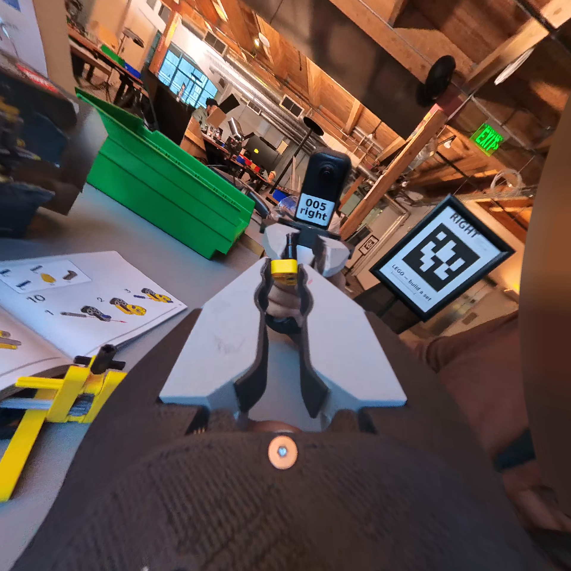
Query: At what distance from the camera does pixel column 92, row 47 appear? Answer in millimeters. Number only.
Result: 3236
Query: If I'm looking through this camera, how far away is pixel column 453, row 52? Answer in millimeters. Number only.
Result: 2880
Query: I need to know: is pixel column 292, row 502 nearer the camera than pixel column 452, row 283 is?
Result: yes
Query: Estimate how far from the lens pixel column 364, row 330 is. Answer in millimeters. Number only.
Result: 85
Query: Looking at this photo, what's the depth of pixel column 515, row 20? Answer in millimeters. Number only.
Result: 2307
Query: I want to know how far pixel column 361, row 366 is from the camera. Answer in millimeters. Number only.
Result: 72
